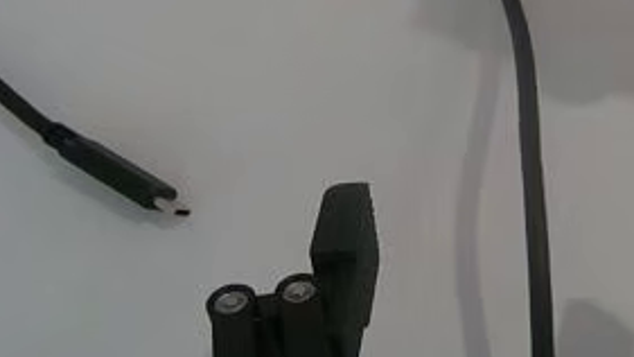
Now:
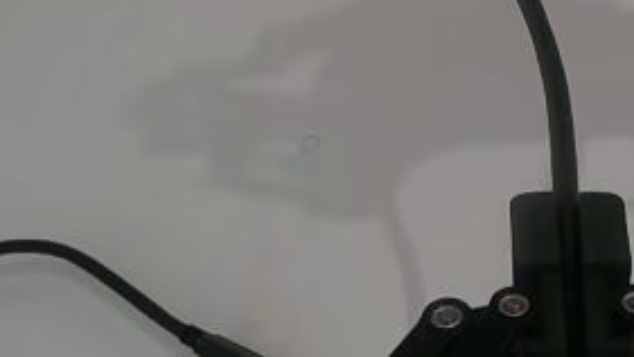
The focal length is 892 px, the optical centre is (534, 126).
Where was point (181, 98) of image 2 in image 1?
out of view
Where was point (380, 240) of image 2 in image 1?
[304, 54]
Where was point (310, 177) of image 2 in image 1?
out of view
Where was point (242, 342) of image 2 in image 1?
[122, 151]
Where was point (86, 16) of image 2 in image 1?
out of view
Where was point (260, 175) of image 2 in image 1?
out of view
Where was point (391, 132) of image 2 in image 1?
out of view
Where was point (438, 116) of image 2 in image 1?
out of view
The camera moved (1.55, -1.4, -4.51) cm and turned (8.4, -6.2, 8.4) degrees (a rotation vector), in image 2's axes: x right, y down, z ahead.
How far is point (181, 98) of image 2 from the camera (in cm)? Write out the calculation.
In image 1: out of view, so can't triangulate
Depth ≈ 35.3 cm
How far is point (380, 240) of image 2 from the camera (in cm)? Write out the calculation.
In image 1: (304, 54)
Lens distortion: small
With the camera's turn undone = (304, 54) rotated by (-8.4, 6.2, -8.4) degrees = (406, 212)
Shift in y = 212 − 240 = -28 px
Pixels from centre = 212 − 126 = 86 px
Depth = (focal length × move down − pixels from centre × move ahead) / shift = (892 × (-1.4) − 86 × (-4.51)) / (-28) = (-1248.8 − (-387.86)) / (-28) = -860.94 / (-28) = 30.7 cm
